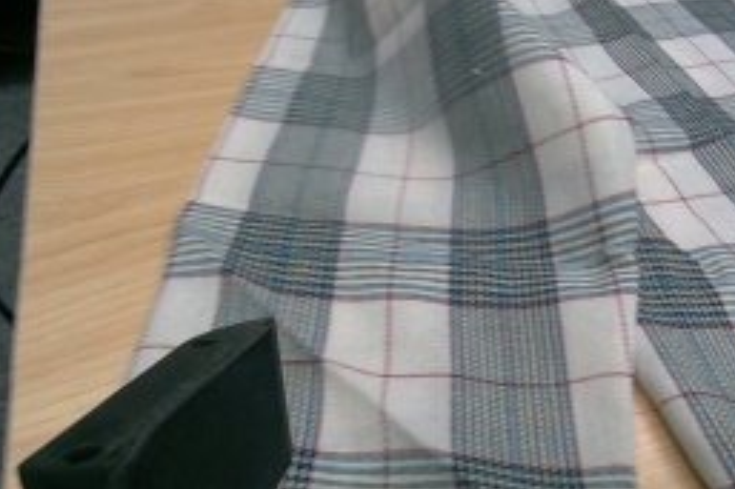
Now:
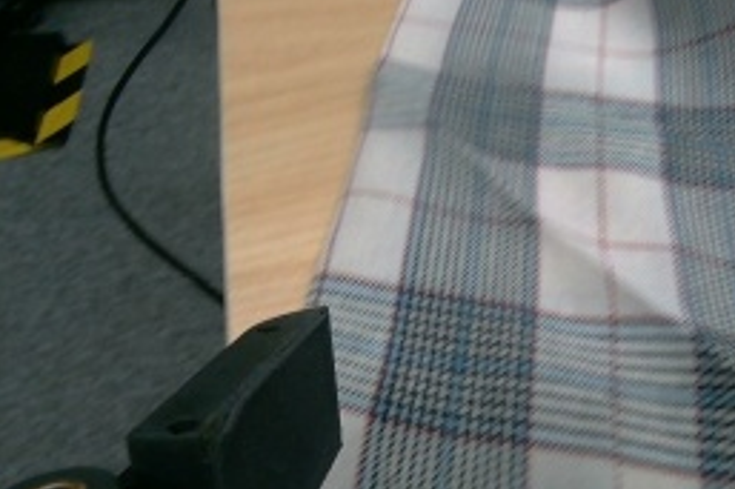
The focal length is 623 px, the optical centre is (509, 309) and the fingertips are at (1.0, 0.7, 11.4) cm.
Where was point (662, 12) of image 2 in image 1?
[458, 139]
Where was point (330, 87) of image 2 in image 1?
[138, 233]
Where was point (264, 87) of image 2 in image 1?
[69, 238]
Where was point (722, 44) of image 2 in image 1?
[506, 169]
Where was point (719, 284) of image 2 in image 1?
[488, 407]
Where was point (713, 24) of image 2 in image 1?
[500, 151]
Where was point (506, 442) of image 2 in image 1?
out of view
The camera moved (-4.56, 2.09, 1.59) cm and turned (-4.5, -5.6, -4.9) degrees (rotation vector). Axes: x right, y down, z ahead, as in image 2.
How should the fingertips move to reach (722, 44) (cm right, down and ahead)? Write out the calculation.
In image 1: (506, 169)
Lens distortion: small
Without the rotation = (506, 169) rotated by (4.5, 5.6, 4.9) degrees = (582, 119)
Parallax in x = 582 − 722 = -140 px
Pixels from centre = 582 − 509 = 73 px
Depth = (focal length × move right − pixels from centre × move ahead) ÷ parallax = (623 × (-4.56) − 73 × 1.59) ÷ (-140) = (-2840.88 − 116.07) ÷ (-140) = -2956.95 ÷ (-140) = 21.1 cm
Right of the camera = (x − centre x) × depth ÷ focal length = (722 − 509) × 21.1 ÷ 623 = 7.2 cm
Down from the camera = (y − centre y) × depth ÷ focal length = (44 − 309) × 21.1 ÷ 623 = -9.0 cm
Offset = (right, down, depth) − fingertips = (7.2, -9.0, 21.1) − (1.0, 0.7, 11.4) = (6.2, -9.7, 9.7) cm
Between the fingers? no
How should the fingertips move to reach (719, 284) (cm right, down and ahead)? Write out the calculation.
In image 1: (488, 407)
Lens distortion: small
Without the rotation = (488, 407) rotated by (4.5, 5.6, 4.9) degrees = (543, 358)
Parallax in x = 543 − 719 = -176 px
Pixels from centre = 543 − 509 = 34 px
Depth = (focal length × move right − pixels from centre × move ahead) ÷ parallax = (623 × (-4.56) − 34 × 1.59) ÷ (-176) = (-2840.88 − 54.06) ÷ (-176) = -2894.94 ÷ (-176) = 16.4 cm
Right of the camera = (x − centre x) × depth ÷ focal length = (719 − 509) × 16.4 ÷ 623 = 5.5 cm
Down from the camera = (y − centre y) × depth ÷ focal length = (284 − 309) × 16.4 ÷ 623 = -0.7 cm
Offset = (right, down, depth) − fingertips = (5.5, -0.7, 16.4) − (1.0, 0.7, 11.4) = (4.5, -1.4, 5.0) cm
Between the fingers? no
